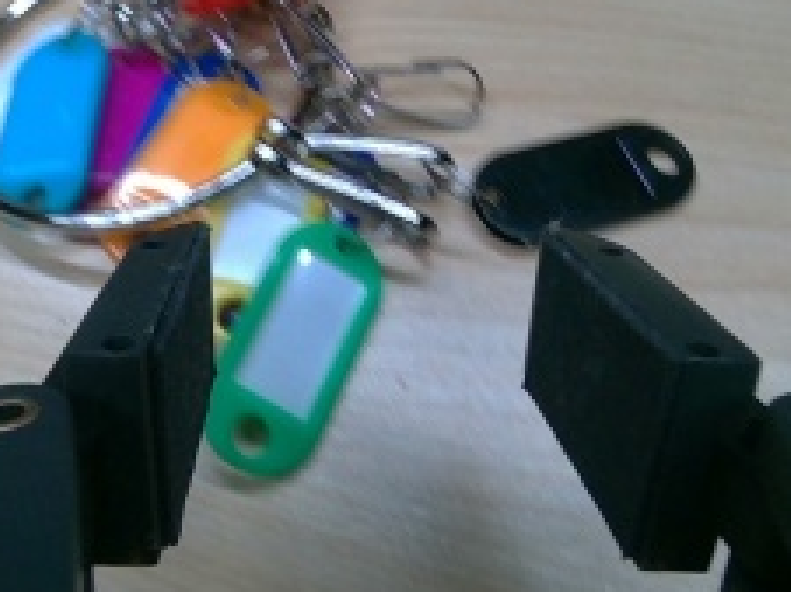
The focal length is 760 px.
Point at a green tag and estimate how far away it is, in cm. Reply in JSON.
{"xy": [302, 320], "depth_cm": 13.3}
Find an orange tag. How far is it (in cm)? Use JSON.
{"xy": [201, 141], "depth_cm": 15.1}
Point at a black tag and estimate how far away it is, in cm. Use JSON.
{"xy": [586, 180], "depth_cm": 15.2}
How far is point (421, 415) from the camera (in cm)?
13.2
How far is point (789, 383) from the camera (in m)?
0.134
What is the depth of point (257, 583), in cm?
11.9
